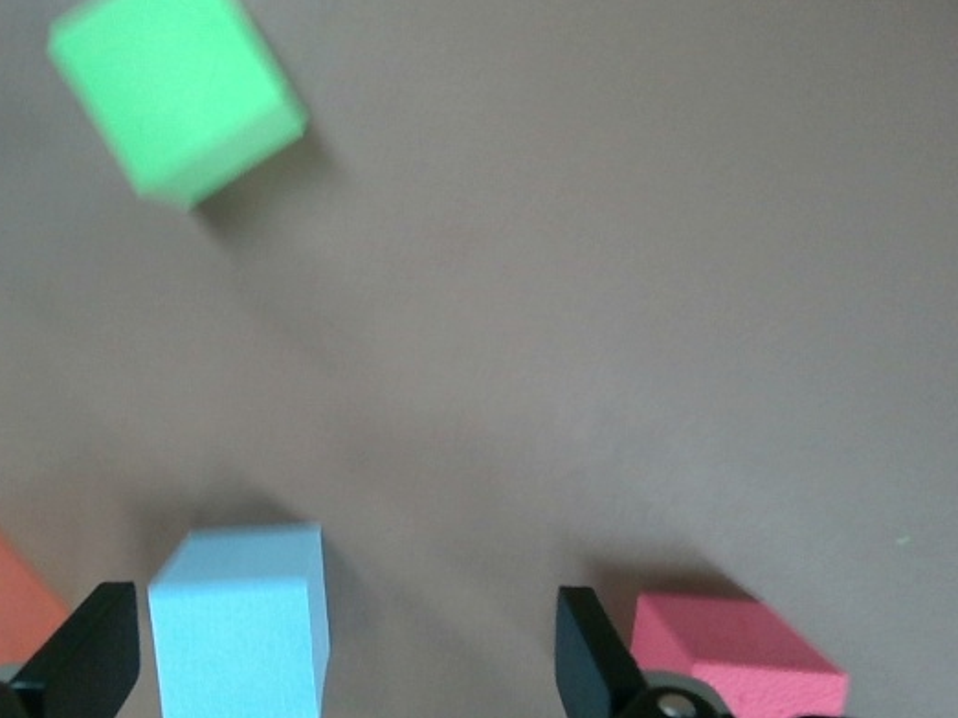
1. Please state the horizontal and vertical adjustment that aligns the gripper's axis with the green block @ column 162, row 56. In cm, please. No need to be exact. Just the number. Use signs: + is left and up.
(7, 16)
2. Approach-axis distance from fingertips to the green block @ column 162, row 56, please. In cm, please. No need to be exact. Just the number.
9
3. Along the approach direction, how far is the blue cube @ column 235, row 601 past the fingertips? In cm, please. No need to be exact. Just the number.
10
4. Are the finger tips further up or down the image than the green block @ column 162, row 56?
down
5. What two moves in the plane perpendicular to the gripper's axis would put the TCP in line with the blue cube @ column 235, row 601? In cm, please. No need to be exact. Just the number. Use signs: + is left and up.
(5, -4)
